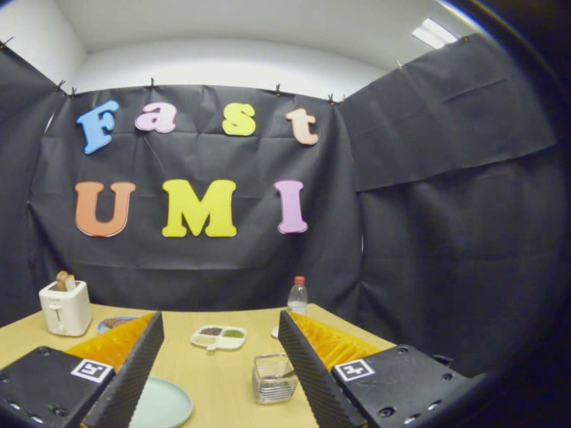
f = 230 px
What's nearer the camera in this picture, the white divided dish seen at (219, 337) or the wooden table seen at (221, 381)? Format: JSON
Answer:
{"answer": "wooden table"}
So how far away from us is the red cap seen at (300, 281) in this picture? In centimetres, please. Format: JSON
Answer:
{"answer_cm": 65.6}
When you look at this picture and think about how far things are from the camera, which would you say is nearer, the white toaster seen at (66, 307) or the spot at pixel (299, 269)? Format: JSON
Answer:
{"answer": "white toaster seen at (66, 307)"}
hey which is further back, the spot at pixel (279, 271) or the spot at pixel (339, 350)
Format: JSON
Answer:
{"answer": "spot at pixel (279, 271)"}
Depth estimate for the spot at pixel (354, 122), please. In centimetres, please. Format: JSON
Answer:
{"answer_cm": 128.4}
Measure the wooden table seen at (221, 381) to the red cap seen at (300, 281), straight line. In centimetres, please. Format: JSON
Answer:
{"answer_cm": 39.2}
